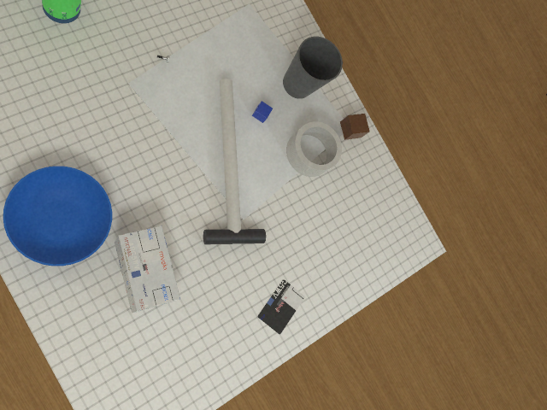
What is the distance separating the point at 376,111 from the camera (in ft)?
7.227

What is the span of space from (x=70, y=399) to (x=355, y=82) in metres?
1.649

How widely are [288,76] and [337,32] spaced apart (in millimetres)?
1219

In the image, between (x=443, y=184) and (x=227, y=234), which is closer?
(x=227, y=234)

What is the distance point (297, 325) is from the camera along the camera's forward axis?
3.419 ft

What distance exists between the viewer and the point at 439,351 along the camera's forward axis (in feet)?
6.776

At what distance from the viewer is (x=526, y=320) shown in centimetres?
222.7

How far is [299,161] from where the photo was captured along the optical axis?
1.072 metres

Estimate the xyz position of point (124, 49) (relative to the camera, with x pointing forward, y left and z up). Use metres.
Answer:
(1.046, 0.274, 0.287)

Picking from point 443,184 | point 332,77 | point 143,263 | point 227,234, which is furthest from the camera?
point 443,184

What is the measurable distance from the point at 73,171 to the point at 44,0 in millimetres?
306

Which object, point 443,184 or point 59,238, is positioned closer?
point 59,238

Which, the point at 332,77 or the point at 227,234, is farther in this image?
the point at 332,77

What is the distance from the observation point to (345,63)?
2.203 m

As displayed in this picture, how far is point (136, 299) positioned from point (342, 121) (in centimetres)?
54.8

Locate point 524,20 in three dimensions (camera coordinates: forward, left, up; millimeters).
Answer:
(2589, -1141, 842)

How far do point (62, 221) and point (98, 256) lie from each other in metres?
0.082

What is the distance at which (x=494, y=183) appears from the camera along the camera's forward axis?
2.322 meters

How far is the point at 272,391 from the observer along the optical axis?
5.993 feet

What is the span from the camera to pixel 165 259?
911 mm

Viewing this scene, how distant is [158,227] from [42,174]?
20.4 centimetres

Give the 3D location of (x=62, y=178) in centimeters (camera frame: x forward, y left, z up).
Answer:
(93.3, 34.5, 4.4)

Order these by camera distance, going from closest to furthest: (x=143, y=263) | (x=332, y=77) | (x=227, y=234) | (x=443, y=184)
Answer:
(x=143, y=263), (x=227, y=234), (x=332, y=77), (x=443, y=184)
